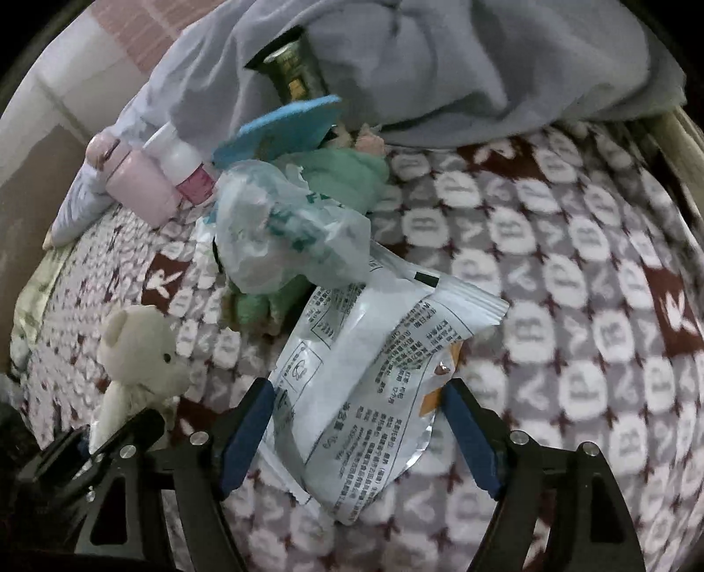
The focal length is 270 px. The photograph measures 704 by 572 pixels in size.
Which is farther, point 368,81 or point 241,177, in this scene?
point 368,81

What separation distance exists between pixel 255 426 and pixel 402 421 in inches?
2.26

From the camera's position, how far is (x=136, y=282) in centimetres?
24.1

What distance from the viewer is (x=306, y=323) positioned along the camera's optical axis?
0.385 ft

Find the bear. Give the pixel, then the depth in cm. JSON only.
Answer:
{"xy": [137, 352], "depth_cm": 10.3}

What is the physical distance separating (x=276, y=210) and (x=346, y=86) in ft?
0.406

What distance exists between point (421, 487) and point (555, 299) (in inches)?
4.09

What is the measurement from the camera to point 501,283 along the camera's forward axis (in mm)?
116

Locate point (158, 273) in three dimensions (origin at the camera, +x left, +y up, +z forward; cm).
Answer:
(18.7, 3.7, 20.8)

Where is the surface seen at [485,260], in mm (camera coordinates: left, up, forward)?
(-65, 26, 123)

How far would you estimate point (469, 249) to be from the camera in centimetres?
12.8

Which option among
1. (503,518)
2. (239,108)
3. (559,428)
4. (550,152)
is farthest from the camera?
(239,108)

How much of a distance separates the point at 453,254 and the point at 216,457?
133mm

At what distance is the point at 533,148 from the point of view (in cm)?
12.4

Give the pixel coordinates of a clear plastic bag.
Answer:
[286,229]

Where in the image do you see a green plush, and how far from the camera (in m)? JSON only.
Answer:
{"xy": [348, 176], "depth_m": 0.121}

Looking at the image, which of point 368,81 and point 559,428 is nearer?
point 559,428

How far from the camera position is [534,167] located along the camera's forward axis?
122 millimetres

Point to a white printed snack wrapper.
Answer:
(374, 365)

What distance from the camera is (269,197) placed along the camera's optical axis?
0.273 ft

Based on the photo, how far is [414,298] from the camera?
0.314 ft
